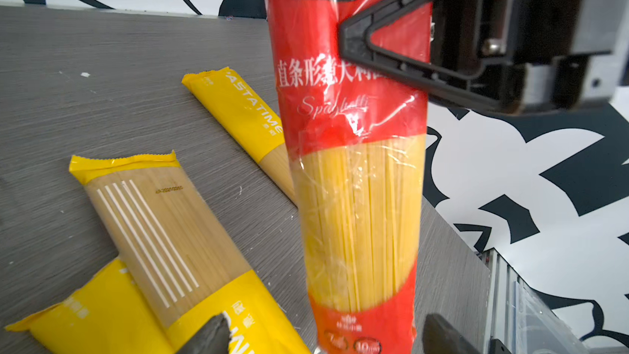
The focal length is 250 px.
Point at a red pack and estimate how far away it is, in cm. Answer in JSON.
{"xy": [353, 116], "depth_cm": 13.0}
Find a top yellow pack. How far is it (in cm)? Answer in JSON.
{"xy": [224, 92], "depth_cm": 35.4}
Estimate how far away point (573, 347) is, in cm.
51.0
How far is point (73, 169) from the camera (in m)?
0.207
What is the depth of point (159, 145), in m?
0.289
